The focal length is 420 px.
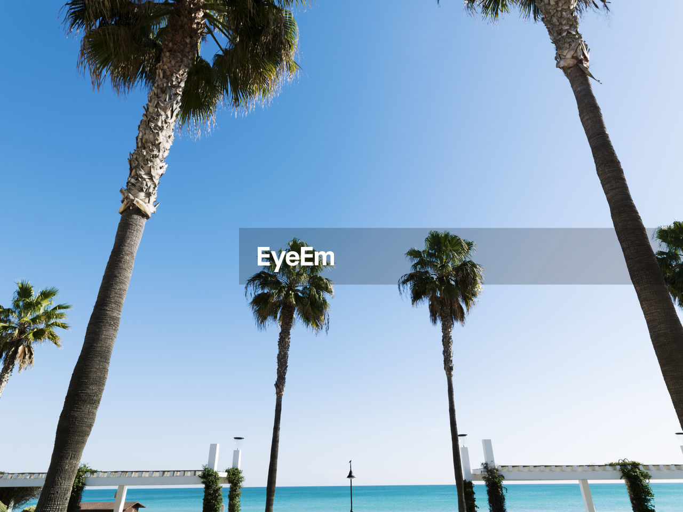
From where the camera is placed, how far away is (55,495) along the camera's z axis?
12.7ft

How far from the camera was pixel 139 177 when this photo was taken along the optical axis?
5.50 meters

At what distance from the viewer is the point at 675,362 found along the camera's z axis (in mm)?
4348

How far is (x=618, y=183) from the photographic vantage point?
5387 mm

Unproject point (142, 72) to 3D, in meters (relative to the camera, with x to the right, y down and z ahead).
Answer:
(-3.62, -3.33, 7.61)

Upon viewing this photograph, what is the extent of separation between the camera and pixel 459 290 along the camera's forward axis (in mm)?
17844

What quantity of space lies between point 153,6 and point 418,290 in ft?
46.7

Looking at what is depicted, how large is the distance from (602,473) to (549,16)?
19515 millimetres

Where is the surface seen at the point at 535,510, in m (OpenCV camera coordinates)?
(28.85, 37.71, 62.12)

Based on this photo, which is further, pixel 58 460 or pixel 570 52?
pixel 570 52

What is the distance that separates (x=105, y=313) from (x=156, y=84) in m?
3.48

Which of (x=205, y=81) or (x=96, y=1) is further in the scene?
(x=205, y=81)

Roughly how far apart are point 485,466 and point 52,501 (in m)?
18.5

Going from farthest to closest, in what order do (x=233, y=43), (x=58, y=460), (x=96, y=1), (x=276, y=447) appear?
(x=276, y=447) → (x=233, y=43) → (x=96, y=1) → (x=58, y=460)

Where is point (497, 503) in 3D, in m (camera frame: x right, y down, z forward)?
(6.53, 10.34, 17.52)

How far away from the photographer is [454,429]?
16219mm

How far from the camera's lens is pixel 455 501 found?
7850 cm

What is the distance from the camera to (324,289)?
18.2 m

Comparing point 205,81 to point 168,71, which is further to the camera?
point 205,81

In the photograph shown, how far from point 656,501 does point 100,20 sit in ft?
293

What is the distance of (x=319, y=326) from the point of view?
1789cm

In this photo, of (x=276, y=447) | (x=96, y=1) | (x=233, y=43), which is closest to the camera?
(x=96, y=1)

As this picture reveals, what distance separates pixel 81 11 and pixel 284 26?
11.3 ft
